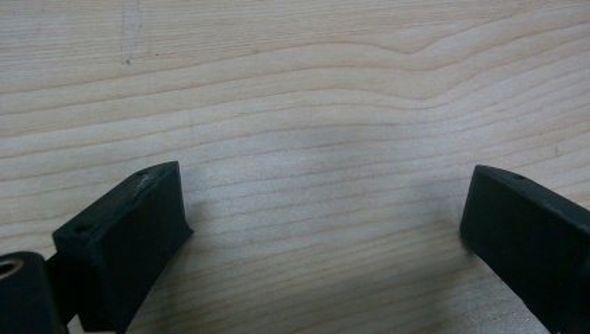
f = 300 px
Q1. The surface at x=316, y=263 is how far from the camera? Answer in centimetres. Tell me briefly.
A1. Seen from the camera, the surface at x=316, y=263 lies at a depth of 9.3 cm.

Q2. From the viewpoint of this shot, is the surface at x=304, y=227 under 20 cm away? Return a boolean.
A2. true

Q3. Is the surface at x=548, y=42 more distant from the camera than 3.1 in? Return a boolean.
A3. true

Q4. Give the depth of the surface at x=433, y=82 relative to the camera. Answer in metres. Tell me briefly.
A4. The estimated depth of the surface at x=433, y=82 from the camera is 0.124 m.

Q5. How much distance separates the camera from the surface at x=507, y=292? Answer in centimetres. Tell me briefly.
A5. The distance from the camera to the surface at x=507, y=292 is 9.0 cm.

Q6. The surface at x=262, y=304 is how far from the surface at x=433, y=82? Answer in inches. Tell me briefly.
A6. Measured in 3D, the distance from the surface at x=433, y=82 to the surface at x=262, y=304 is 4.2 in.

